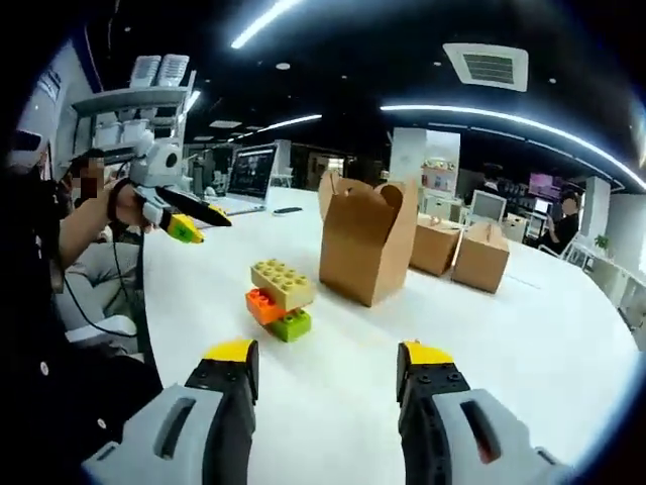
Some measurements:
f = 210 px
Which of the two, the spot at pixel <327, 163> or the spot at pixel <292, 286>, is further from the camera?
spot at pixel <327, 163>

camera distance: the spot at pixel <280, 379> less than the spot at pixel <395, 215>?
Yep

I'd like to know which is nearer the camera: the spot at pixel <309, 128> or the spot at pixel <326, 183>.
spot at pixel <326, 183>

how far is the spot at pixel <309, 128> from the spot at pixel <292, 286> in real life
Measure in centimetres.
569.6

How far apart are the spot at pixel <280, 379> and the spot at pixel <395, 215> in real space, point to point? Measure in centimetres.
19.5

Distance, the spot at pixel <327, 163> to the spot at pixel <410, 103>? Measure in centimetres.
268.8

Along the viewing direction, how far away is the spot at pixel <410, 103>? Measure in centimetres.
313.8

